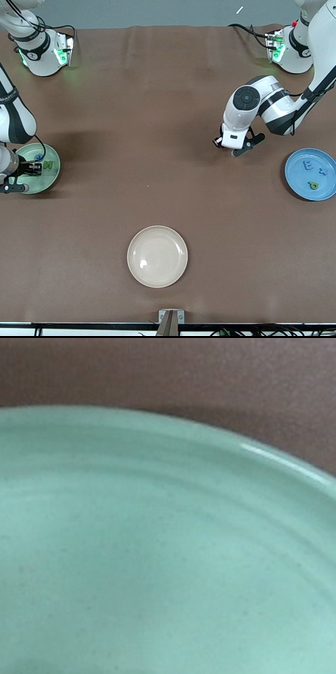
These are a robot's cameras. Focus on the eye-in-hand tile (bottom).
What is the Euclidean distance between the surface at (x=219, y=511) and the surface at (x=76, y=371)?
roughly 4 cm
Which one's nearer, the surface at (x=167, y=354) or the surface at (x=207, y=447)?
the surface at (x=207, y=447)
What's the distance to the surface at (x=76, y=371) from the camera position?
roughly 14 cm
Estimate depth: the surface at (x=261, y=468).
roughly 12 cm
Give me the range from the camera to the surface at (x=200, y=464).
roughly 12 cm
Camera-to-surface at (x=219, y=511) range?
roughly 14 cm
